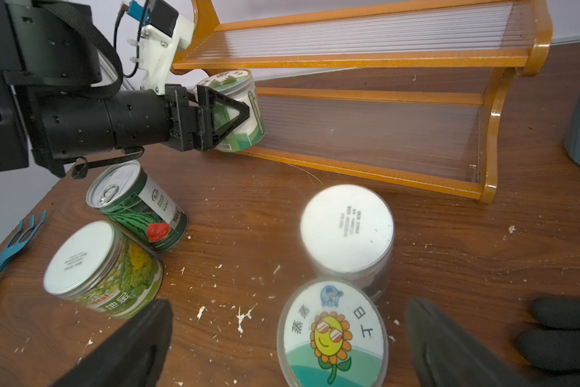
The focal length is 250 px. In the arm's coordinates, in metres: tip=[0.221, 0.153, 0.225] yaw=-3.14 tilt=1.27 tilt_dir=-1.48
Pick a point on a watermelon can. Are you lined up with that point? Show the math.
Watermelon can: at (139, 208)
Going straight down, the gripper lands at: (328, 377)
Gap right in the picture ≈ -0.226 m
Gap up in the picture ≈ 0.172 m
Picture right, in the arm's axes = (cos(yaw), sin(yaw)) = (cos(-3.14), sin(-3.14)) = (-1.000, -0.002)
Picture up, in the arm's axes = (-sin(yaw), cos(yaw)) = (0.002, -1.000)
Move = gap right · picture right + gap up · picture up = -0.226 · (-1.000, -0.002) + 0.172 · (0.002, -1.000) = (0.226, -0.172) m
New position = tip + move = (0.221, 0.153) + (0.226, -0.172) = (0.447, -0.019) m
Length of the move = √(0.226² + (-0.172)²) = 0.284 m
Lined up (within 0.02 m)? 0.284 ≥ 0.02, so no
